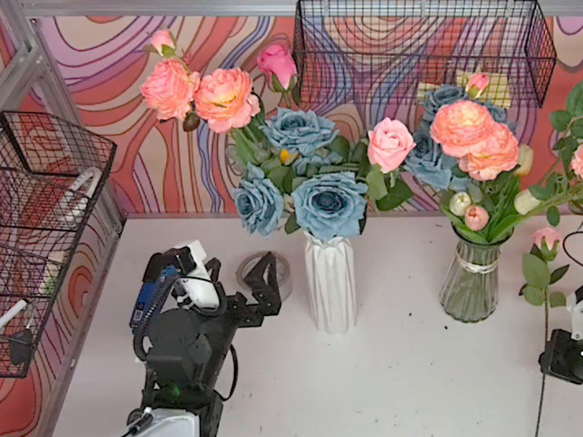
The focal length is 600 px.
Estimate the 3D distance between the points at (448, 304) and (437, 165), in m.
0.345
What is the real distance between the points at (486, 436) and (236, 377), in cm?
39.9
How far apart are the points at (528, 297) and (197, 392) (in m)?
0.572
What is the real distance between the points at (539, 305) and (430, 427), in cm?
27.8
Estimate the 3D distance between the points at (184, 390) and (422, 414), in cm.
40.3
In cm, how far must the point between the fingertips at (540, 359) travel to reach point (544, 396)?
6.4
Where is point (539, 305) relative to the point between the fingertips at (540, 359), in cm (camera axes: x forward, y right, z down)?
4.2, 1.0, -8.6
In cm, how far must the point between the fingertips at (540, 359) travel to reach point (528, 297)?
10.9
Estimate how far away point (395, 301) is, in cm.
108.7
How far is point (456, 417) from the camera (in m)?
0.944
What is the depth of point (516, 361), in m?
1.017
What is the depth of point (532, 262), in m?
1.029
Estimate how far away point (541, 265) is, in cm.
103.1
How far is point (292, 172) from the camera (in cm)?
76.5
